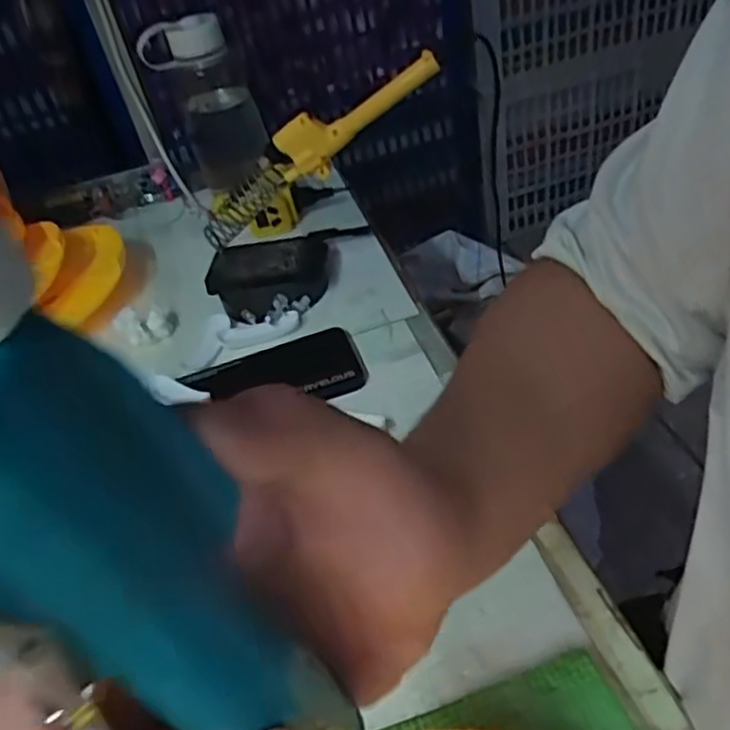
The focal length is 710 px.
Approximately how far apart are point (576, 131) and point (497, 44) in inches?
15.91

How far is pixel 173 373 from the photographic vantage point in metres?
0.578

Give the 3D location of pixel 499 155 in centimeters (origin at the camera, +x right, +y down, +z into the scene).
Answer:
(30.4, -47.4, 161.0)

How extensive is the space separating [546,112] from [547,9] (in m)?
0.209

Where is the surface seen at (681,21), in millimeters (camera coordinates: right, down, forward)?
(768, -835, 1731)

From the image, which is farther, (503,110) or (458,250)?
(503,110)

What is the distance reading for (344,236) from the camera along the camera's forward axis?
693 millimetres

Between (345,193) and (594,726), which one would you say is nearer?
(594,726)

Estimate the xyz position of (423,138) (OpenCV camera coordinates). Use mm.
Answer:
(120, -467, 1467)

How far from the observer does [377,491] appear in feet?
0.561

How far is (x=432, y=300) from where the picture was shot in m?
1.066

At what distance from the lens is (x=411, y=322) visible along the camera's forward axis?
59.7 centimetres

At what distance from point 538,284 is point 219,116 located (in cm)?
49.2

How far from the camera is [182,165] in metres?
1.542

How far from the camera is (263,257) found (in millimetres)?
640

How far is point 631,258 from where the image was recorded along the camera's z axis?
0.987 feet

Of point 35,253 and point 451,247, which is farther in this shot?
point 451,247

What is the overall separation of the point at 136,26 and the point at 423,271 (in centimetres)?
69.7

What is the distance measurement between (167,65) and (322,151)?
26.0cm

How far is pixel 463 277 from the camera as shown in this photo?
1.046m

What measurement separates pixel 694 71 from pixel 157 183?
693 millimetres

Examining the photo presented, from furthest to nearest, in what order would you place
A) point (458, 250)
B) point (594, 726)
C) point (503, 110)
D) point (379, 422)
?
point (503, 110)
point (458, 250)
point (379, 422)
point (594, 726)

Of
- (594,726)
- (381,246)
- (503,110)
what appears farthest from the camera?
(503,110)
